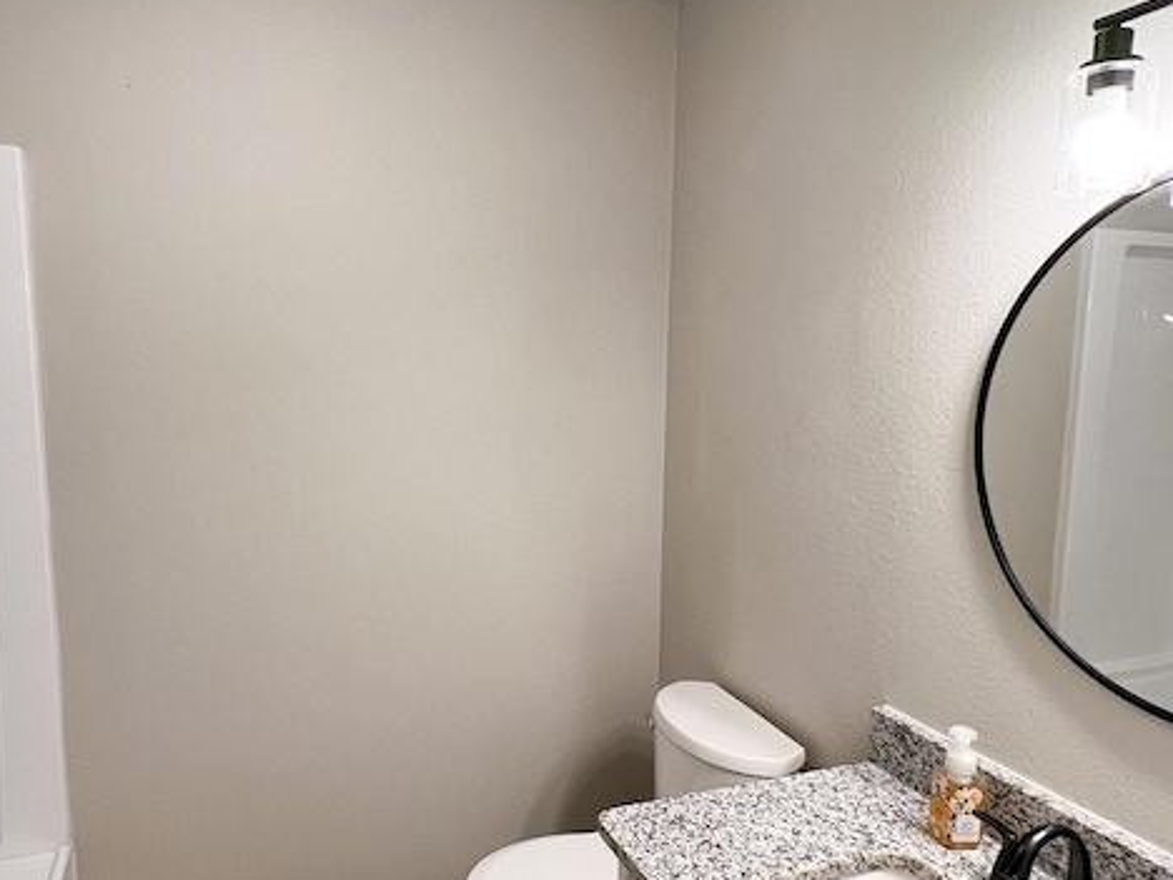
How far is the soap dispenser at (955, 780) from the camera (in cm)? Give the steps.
Endpoints: (962, 725), (952, 850)
Real span ≈ 19.9 cm
Span in pixels = √((962 − 952)² + (850 − 725)²) = 125 px
Focal length ≈ 890 px
Depth = focal length × real span / span in pixels = 890 × 19.9 / 125 = 141.7 cm
